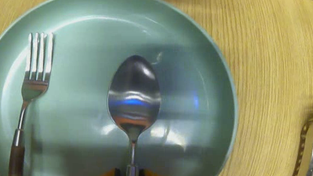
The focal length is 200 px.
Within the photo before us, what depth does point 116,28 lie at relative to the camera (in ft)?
0.515

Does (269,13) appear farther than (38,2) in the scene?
Yes

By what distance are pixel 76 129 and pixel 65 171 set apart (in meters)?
0.047

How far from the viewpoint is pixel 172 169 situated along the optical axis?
0.491ft

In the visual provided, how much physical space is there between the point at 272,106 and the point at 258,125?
0.093ft

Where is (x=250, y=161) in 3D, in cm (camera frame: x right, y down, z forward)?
(9.6, 8.1, 16.7)

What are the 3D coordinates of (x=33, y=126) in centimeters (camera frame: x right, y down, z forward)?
(-10.7, 4.0, 14.5)

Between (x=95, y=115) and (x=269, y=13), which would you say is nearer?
(x=95, y=115)

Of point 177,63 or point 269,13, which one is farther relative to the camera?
point 269,13

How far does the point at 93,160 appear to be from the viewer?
5.88 inches

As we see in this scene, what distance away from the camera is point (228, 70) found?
13.8cm

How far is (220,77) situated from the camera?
143 millimetres

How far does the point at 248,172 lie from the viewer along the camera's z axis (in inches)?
6.53

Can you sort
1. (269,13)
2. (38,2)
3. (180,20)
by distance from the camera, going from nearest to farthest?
(180,20) → (38,2) → (269,13)

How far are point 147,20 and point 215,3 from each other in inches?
3.29

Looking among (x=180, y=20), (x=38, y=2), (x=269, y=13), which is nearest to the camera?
(x=180, y=20)

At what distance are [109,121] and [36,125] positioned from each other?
0.219ft

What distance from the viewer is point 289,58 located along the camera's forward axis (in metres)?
0.183

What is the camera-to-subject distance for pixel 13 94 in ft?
0.466

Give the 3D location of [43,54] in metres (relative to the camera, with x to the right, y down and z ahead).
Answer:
(-0.097, -0.035, 0.149)

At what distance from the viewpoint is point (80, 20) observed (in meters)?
0.152

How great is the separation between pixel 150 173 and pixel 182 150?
0.037 metres

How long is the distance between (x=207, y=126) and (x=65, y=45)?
0.143 metres
